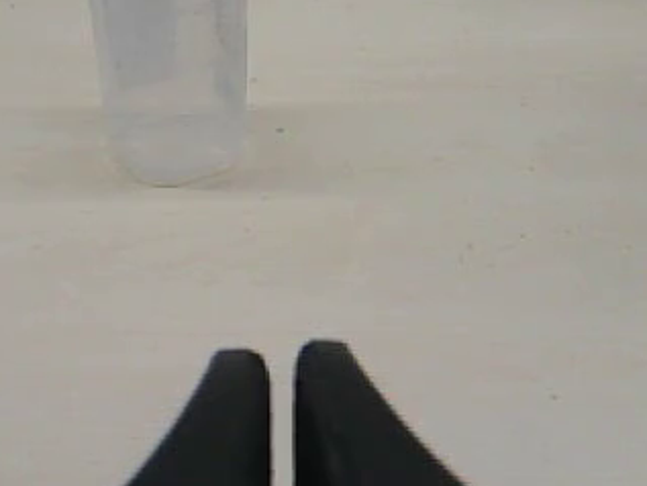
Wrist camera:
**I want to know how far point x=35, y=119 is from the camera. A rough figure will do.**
54 centimetres

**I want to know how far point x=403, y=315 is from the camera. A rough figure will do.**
43 centimetres

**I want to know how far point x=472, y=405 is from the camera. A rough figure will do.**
39 centimetres

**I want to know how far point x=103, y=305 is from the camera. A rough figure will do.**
42 centimetres

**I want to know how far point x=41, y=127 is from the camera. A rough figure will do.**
53 centimetres

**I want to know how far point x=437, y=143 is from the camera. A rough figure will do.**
54 centimetres

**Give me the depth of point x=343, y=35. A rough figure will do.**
64 centimetres

